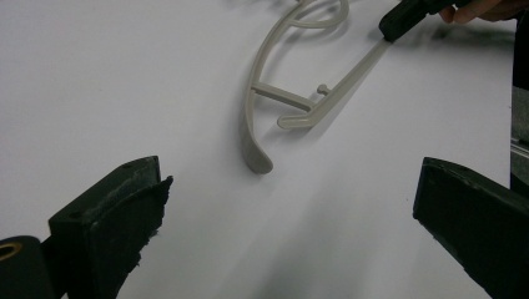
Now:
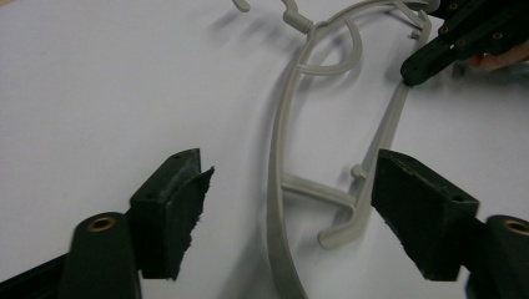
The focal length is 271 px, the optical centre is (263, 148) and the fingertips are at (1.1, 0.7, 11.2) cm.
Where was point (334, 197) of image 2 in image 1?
[297, 100]
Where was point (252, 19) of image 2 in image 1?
out of view
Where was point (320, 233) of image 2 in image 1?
[279, 118]
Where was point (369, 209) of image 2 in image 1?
[327, 112]
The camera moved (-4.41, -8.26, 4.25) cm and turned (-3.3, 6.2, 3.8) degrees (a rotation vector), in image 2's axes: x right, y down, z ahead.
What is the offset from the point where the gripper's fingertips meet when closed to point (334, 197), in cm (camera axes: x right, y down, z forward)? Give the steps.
In image 1: (297, 100)
Lens distortion: small
With the camera's turn undone = (297, 100) rotated by (3.3, -6.2, -3.8) degrees = (264, 83)
Shift in y = 83 - 197 = -114 px
Pixels from centre = 83 - 148 = -65 px
Depth = (focal length * move down - pixels from centre * move ahead) / shift = (271 * (-8.26) - (-65) * 4.25) / (-114) = (-2238.46 - (-276.25)) / (-114) = -1962.21 / (-114) = 17.2 cm
Right of the camera = (x - centre x) * depth / focal length = (334 - 263) * 17.2 / 271 = 4.5 cm
Down from the camera = (y - centre y) * depth / focal length = (197 - 148) * 17.2 / 271 = 3.1 cm
From the fingertips = (right, down, depth) - fingertips = (4.5, 3.1, 17.2) - (1.1, 0.7, 11.2) = (3.4, 2.4, 6.0) cm
If I closed now, would that point be between the fingertips? no
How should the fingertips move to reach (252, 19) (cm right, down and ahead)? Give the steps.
In image 1: out of view, so can't triangulate
Depth by eye ≈ 30.8 cm
Right of the camera ≈ -1.2 cm
Down from the camera ≈ -14.9 cm
From the fingertips = (right, down, depth) - fingertips = (-1.2, -14.9, 30.8) - (1.1, 0.7, 11.2) = (-2.3, -15.6, 19.6) cm
If I closed now, would that point be between the fingertips? no
